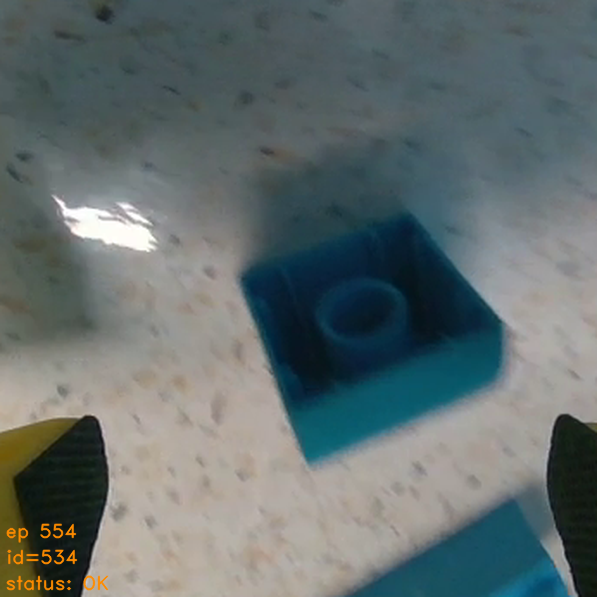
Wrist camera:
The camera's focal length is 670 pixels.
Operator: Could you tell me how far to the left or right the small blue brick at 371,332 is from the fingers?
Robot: I need to move sideways to line up with the small blue brick at 371,332, and the move is 0.6 cm to the right.
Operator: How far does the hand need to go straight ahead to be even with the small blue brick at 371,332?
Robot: Moving straight along its axis, the tool tip reaches the level of the small blue brick at 371,332 after 1.4 cm.
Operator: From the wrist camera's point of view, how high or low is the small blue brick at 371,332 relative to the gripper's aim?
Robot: In the wrist view, the vertical jog that puts the tool tip in line with the small blue brick at 371,332 is 1.0 cm up.
